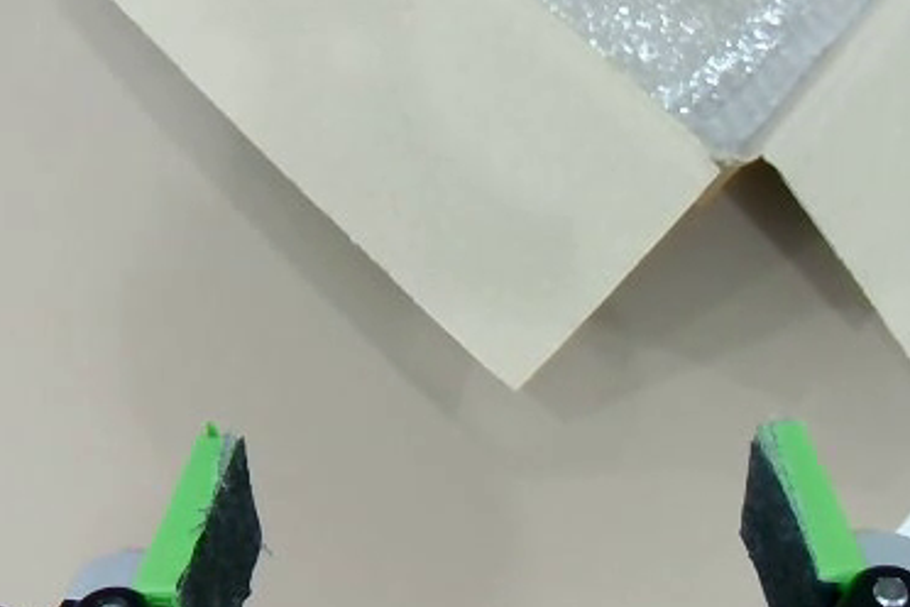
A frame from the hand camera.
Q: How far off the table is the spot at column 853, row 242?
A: about 3.4 in
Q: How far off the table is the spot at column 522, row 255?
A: about 2.7 in
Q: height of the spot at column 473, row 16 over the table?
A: about 3.7 in
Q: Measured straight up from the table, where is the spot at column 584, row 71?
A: about 3.9 in
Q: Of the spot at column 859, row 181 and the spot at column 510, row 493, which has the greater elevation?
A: the spot at column 859, row 181
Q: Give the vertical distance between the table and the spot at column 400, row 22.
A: about 3.3 in
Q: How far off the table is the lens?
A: about 15.9 in
